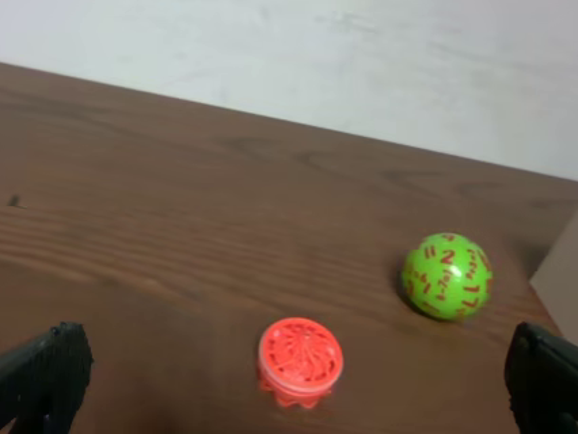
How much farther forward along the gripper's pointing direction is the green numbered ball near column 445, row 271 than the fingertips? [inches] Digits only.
7.4

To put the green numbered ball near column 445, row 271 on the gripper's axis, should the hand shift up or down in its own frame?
down

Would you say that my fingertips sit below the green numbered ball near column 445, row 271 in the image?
yes

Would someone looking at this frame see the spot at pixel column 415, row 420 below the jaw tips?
yes

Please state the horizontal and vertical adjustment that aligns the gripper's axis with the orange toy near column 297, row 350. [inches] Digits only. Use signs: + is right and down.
0.2, 5.2

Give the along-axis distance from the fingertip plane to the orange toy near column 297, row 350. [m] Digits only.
0.127

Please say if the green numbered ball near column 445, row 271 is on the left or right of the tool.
right

